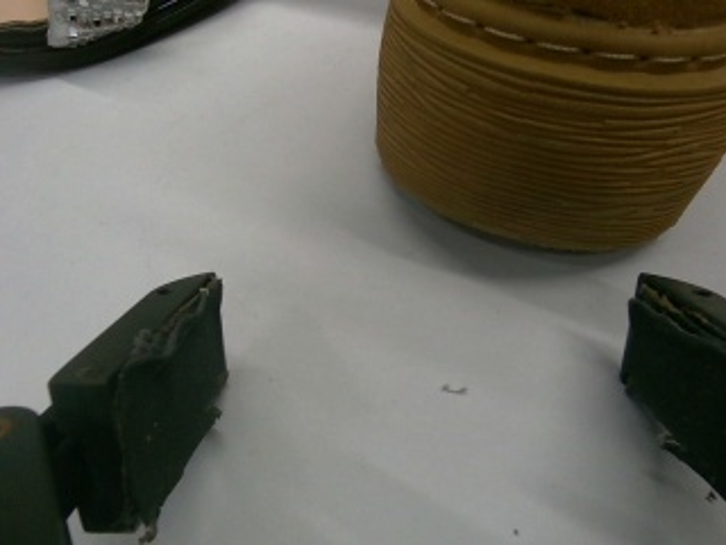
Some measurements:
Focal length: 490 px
the spot at x=556, y=205–the boot at x=568, y=126 distance:
17 millimetres
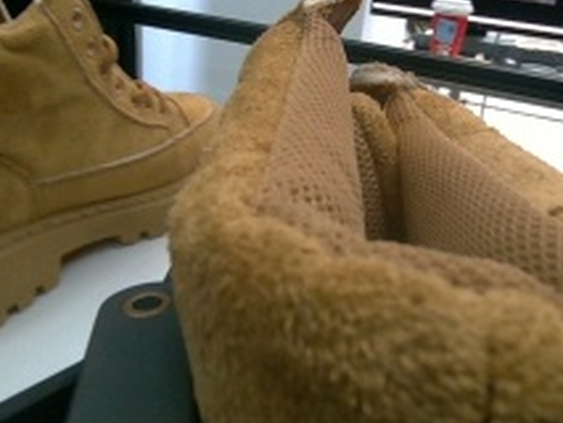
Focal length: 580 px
the spot at x=545, y=70–the spot at x=117, y=212 distance:
1196 millimetres
